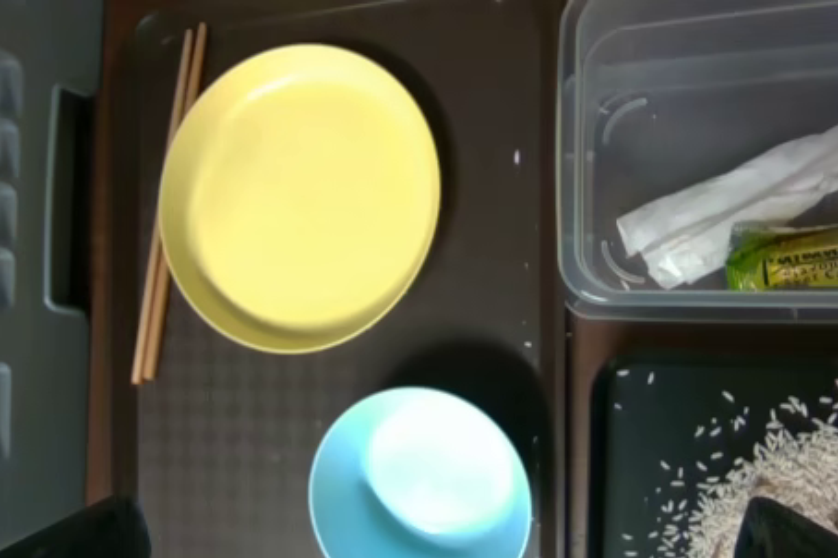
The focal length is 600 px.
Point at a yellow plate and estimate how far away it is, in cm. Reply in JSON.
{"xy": [301, 163], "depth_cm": 37.7}
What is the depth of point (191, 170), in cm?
38.7
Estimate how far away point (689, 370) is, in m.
0.321
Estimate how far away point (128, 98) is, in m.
0.412
